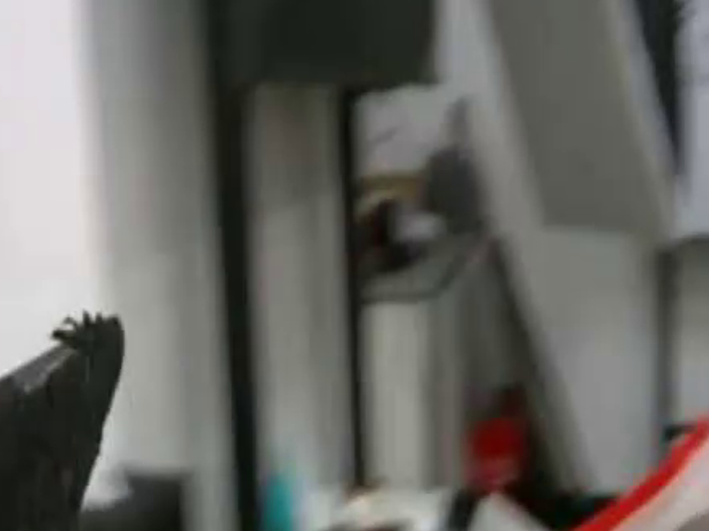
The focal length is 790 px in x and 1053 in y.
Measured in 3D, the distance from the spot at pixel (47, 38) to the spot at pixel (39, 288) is 20.7 cm.
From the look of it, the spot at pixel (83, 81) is 84.9 cm from the camera.
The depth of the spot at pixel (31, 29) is 85.7 cm.
